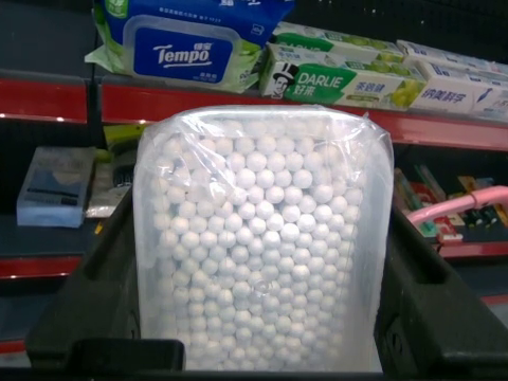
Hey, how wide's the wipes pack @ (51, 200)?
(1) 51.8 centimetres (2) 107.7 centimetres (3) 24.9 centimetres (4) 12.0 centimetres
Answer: (4)
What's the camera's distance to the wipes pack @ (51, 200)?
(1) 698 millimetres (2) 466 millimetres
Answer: (1)
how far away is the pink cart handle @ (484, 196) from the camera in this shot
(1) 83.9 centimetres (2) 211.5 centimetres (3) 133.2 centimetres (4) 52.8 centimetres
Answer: (4)
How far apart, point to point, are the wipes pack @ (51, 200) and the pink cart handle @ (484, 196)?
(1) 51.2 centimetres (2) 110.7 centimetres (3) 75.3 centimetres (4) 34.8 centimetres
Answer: (3)
